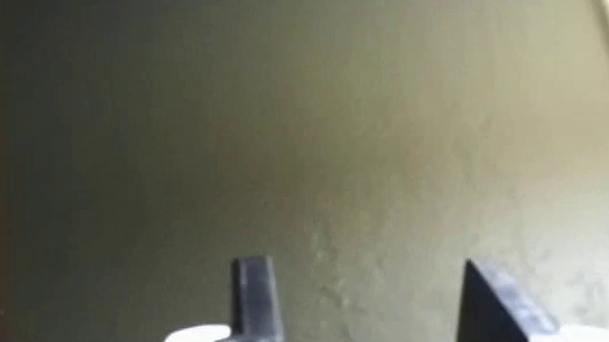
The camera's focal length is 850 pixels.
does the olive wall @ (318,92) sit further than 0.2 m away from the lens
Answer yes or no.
yes

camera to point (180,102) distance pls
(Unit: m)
In camera coordinates, point (180,102) has a depth of 0.412 m.

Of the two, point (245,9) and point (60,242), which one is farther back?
As for point (245,9) and point (60,242), the farther away is point (245,9).

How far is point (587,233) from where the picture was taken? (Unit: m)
Point (587,233) has a depth from the camera of 0.338 m.

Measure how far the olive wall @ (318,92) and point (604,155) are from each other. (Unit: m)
A straight line from the olive wall @ (318,92) to point (604,155) would be 0.126 m long.

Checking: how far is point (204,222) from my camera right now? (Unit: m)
The z-distance from the camera to point (204,222) is 0.368 m.

